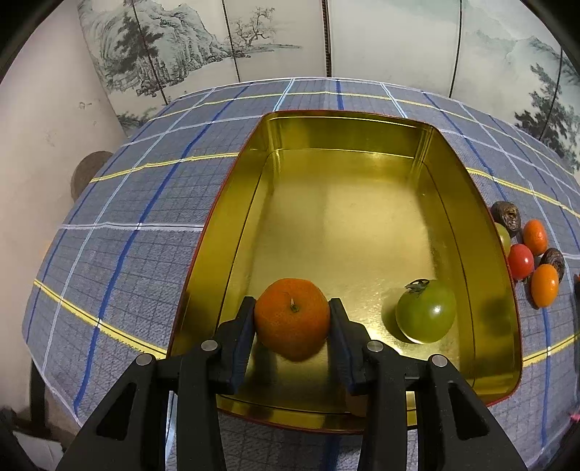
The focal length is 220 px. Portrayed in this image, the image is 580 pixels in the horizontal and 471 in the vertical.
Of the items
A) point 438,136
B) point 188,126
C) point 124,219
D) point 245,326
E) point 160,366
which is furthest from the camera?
point 188,126

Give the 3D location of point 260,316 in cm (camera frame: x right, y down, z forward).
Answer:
(-1.4, 3.4, 10.1)

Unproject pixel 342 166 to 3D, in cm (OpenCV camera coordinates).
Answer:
(5.2, -7.8, 20.6)

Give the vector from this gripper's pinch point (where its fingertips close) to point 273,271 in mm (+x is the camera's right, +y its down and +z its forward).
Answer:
(-11, -17, 21)

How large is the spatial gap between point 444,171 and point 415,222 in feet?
0.200

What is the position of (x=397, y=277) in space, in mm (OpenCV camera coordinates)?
(74, 22, 140)

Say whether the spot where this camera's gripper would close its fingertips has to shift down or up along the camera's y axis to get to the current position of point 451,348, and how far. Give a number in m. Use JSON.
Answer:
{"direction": "down", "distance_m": 0.033}

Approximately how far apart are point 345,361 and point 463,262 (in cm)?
13.1

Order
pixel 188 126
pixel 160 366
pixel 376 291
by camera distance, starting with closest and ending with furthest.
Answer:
pixel 160 366
pixel 376 291
pixel 188 126

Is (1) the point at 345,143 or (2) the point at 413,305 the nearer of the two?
(2) the point at 413,305

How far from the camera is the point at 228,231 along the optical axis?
14.4 cm

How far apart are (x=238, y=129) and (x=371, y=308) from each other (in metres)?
0.283

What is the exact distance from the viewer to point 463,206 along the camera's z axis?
0.134 m

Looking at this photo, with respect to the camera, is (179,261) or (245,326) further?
(179,261)

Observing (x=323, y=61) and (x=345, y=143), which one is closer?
(x=345, y=143)

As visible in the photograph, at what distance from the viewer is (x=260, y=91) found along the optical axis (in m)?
0.380

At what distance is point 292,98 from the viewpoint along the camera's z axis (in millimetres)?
333

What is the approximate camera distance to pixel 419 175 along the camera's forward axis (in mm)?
194

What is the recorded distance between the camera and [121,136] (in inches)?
44.80

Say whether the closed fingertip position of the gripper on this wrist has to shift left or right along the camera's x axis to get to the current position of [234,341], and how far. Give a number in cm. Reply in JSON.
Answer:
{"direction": "left", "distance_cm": 2.2}

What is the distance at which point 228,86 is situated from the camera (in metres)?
0.441

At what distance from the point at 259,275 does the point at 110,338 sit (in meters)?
0.144

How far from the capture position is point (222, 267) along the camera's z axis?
0.447ft

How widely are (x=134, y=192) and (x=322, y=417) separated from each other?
304 mm

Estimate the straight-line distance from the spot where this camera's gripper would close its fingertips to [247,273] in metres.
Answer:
0.039

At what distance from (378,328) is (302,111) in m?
0.198

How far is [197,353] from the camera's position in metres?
0.069
